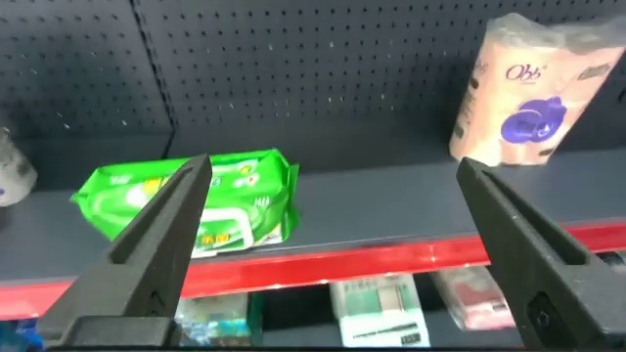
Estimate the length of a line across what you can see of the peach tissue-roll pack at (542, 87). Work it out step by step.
Real size ≈ 14.6 cm
Edges: (474, 65), (588, 103)
Apparent size = √((588 - 474)² + (103 - 65)²) = 120 px
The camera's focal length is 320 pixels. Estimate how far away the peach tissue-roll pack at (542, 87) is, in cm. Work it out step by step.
Distance from the camera = focal length · real size / apparent size = 320 · 14.6 / 120 = 38.9 cm
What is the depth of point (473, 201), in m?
0.12
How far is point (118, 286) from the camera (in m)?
0.07
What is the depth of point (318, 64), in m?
0.52
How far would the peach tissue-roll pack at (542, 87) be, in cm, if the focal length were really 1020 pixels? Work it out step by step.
Distance from the camera = focal length · real size / apparent size = 1020 · 14.6 / 120 = 124.1 cm
